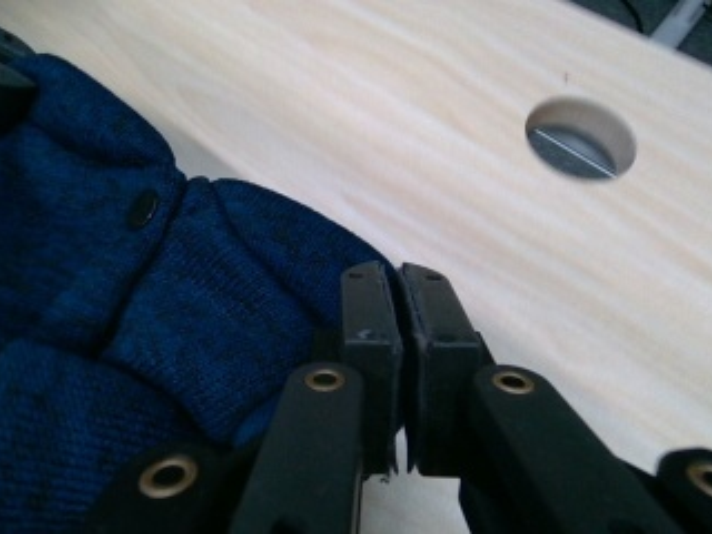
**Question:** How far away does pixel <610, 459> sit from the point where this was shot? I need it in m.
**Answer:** 0.054 m

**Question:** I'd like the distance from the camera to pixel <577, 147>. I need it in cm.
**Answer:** 23.5 cm

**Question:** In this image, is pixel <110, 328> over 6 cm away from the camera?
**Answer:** yes

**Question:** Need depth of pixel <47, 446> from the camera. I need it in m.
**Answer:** 0.079 m

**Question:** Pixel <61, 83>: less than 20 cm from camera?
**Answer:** yes

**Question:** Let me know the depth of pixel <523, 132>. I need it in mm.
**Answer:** 223 mm

